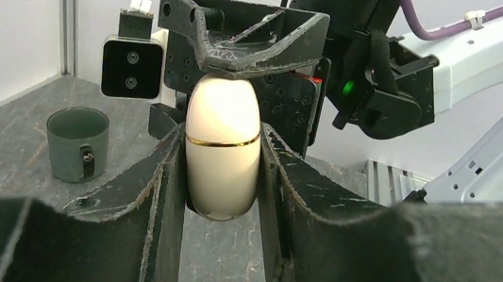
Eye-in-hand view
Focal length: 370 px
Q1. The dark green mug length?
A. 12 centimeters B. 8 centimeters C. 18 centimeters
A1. A

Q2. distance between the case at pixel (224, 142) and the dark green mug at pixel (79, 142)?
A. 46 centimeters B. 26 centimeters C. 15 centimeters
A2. A

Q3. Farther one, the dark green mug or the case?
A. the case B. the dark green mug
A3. B

